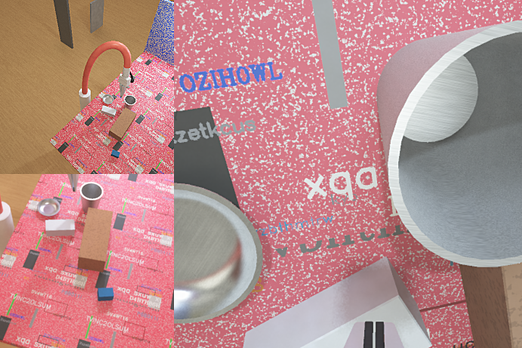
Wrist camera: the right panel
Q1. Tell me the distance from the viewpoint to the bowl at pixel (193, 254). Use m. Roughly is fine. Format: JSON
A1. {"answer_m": 0.21}

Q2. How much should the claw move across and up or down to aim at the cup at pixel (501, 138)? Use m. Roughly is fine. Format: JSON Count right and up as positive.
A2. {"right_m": 0.06, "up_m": 0.04}

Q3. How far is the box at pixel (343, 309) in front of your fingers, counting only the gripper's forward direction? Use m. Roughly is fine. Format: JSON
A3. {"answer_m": 0.09}

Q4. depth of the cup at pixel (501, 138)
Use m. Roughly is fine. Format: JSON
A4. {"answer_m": 0.18}

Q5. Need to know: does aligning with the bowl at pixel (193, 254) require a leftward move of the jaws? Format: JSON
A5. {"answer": true}

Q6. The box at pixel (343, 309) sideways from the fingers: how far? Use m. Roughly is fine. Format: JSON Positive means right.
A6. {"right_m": -0.02}

